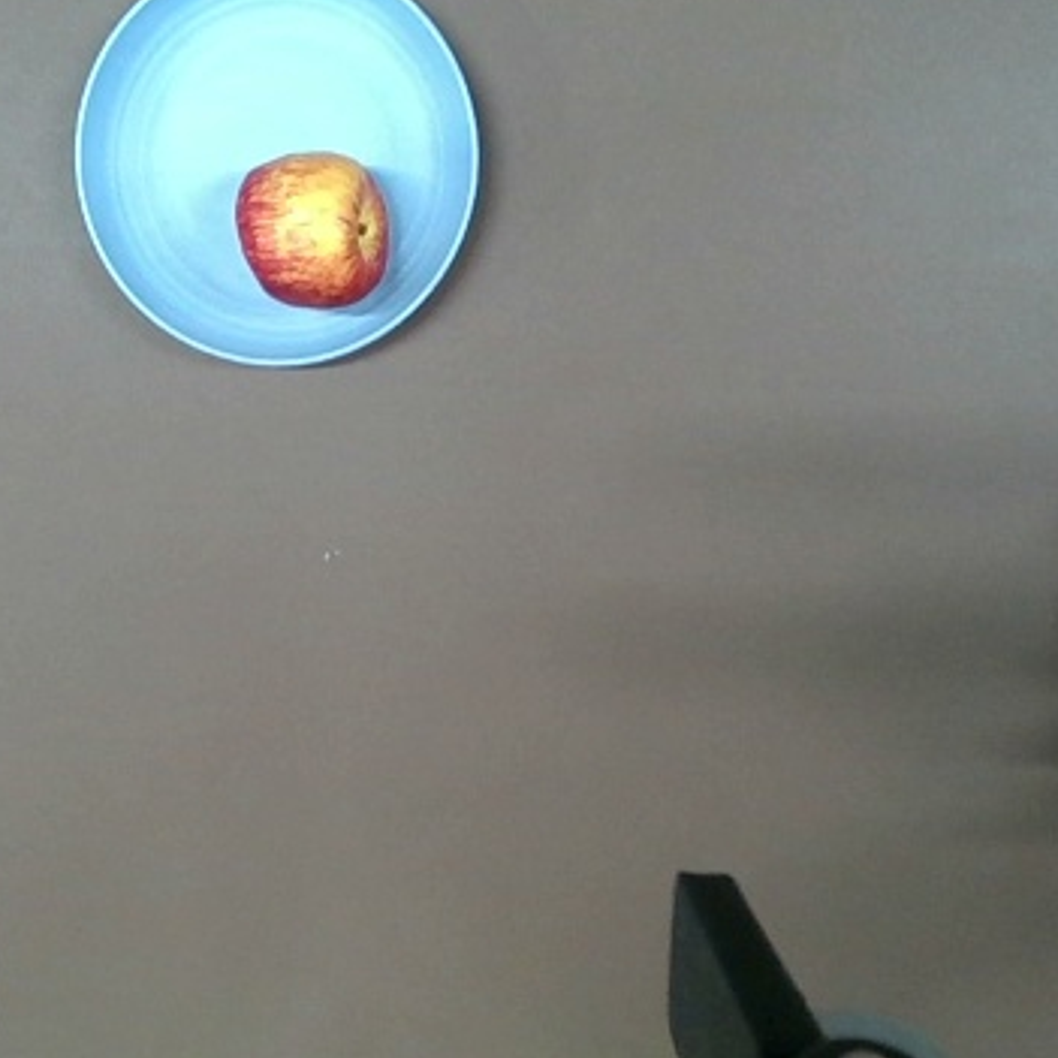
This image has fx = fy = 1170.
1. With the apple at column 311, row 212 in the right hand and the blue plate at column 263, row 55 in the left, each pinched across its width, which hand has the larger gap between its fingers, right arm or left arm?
left arm
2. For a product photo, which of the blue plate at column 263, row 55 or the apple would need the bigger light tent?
the blue plate
